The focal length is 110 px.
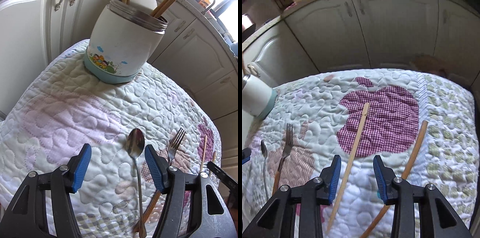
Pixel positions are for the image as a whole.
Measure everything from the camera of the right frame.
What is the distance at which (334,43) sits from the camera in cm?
64.0

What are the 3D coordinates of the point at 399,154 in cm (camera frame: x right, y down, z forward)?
(5.0, 4.5, 13.3)

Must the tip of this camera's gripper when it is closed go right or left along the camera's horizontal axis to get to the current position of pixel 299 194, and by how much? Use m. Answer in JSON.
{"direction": "left", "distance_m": 0.038}

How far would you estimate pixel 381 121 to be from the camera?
0.161 meters

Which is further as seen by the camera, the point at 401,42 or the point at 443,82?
the point at 401,42

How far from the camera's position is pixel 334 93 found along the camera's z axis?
0.198 meters

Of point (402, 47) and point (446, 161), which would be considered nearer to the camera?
point (446, 161)

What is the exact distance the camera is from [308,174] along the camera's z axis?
14.6cm

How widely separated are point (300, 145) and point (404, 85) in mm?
203

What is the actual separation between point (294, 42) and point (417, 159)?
917 millimetres

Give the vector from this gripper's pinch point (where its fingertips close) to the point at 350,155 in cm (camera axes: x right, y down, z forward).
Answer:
(-0.7, 0.1, 2.1)

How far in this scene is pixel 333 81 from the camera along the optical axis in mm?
209

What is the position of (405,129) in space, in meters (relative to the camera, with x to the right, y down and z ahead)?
(0.061, 0.013, 0.147)

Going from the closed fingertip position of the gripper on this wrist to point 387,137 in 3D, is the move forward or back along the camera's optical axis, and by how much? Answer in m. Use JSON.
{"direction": "forward", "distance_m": 0.023}

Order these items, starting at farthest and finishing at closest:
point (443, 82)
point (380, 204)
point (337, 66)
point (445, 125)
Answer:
point (337, 66) > point (443, 82) > point (445, 125) > point (380, 204)

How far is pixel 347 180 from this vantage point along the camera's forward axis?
5.19 inches

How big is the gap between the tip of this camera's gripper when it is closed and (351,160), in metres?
0.020

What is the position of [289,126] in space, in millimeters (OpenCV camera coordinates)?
(-141, 12, 192)

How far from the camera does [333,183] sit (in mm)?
76

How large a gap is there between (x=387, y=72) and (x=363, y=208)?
0.721ft

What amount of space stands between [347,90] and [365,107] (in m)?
0.051

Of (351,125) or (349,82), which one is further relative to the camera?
(349,82)

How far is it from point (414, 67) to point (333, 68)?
0.645 m

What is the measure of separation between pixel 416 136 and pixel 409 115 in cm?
3.3

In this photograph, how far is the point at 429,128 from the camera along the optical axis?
13.9cm

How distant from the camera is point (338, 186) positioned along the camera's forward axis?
13.0 centimetres

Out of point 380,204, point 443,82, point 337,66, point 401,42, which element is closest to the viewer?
point 380,204
